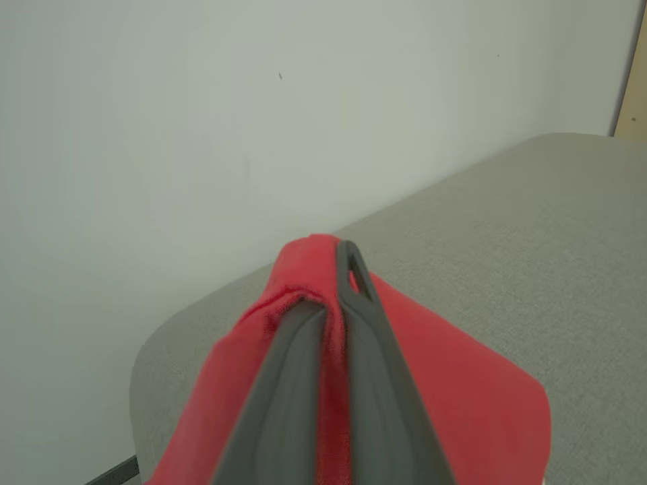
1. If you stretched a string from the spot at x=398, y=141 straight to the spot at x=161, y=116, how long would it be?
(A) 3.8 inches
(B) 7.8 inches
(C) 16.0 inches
C
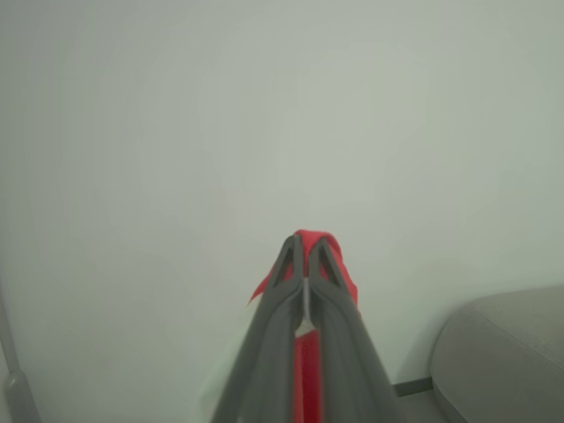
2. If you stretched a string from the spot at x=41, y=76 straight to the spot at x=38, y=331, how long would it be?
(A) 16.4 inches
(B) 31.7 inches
A
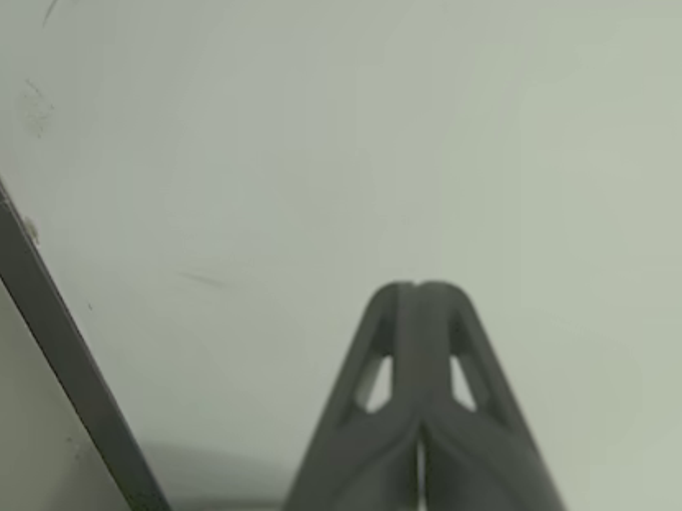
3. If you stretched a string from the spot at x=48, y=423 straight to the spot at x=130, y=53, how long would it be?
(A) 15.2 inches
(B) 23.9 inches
A
